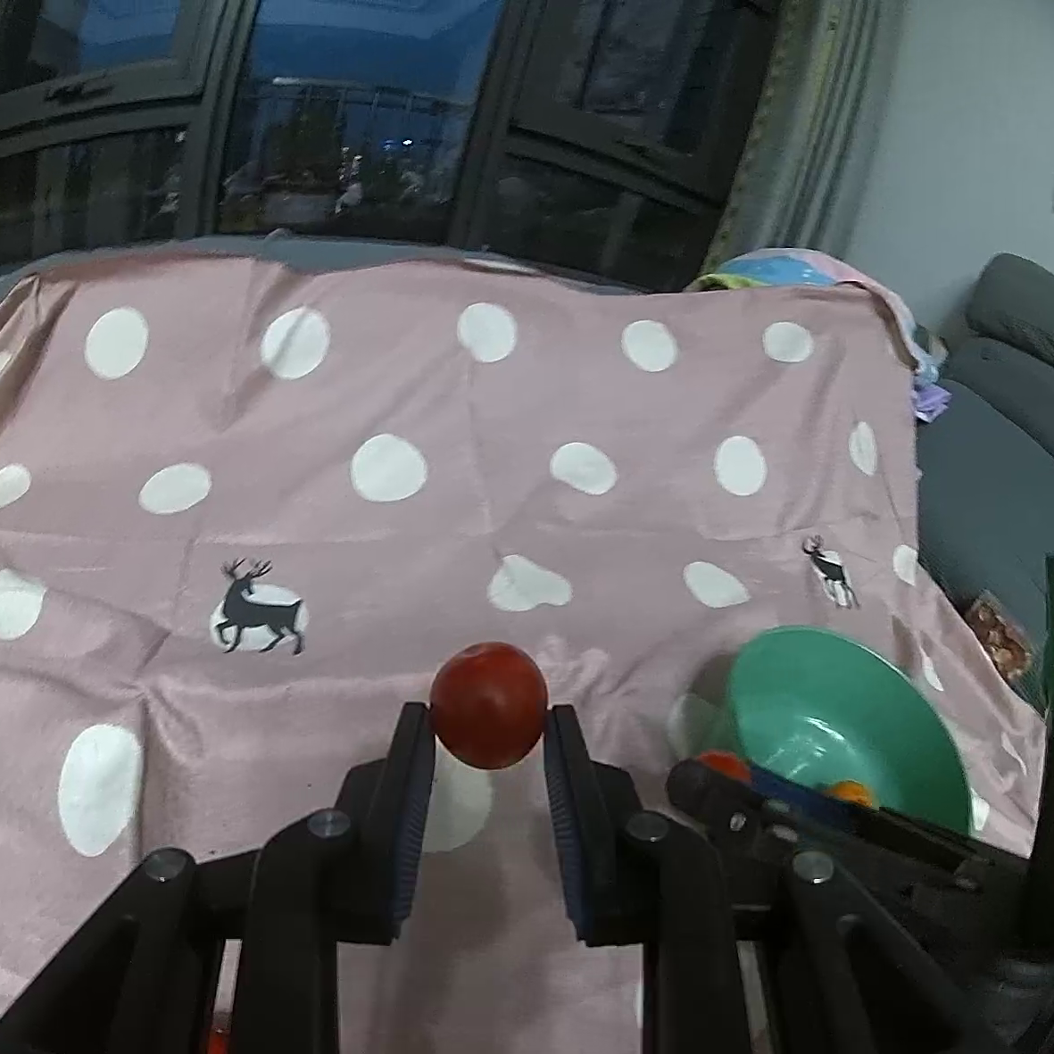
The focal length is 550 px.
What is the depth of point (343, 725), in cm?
29.0
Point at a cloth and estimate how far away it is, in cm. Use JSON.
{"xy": [451, 457], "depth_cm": 49.1}
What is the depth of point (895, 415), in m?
0.565
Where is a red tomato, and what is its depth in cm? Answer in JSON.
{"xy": [491, 691], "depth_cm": 11.3}
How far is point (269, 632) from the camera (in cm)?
33.7
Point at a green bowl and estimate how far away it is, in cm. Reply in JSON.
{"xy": [817, 710], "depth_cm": 35.3}
